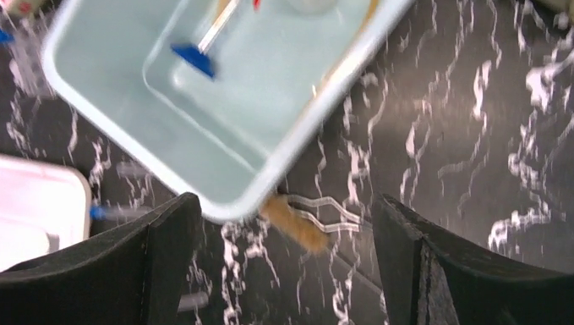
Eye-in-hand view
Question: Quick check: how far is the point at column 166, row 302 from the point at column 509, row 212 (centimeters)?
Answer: 35.1 centimeters

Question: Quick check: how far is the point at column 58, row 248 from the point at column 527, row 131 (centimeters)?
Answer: 56.7 centimeters

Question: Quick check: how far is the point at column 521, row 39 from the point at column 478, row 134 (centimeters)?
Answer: 9.7 centimeters

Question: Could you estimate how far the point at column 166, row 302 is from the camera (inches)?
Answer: 4.6 inches from the camera.

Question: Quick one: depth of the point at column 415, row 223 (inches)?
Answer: Its depth is about 4.1 inches.

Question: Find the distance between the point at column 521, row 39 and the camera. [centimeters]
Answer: 33.5 centimeters.

